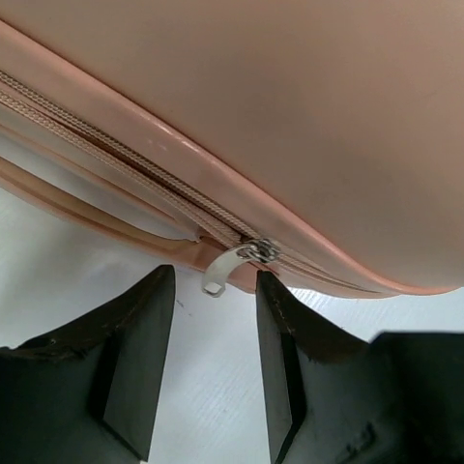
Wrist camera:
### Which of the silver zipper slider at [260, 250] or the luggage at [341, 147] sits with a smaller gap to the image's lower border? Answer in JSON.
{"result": "the silver zipper slider"}

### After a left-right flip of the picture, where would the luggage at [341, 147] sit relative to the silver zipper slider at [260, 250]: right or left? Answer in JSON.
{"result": "left"}

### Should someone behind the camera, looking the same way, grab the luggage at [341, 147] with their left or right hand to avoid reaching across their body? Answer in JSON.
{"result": "right"}

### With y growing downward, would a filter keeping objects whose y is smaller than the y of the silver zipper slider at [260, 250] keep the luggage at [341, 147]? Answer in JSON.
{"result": "yes"}

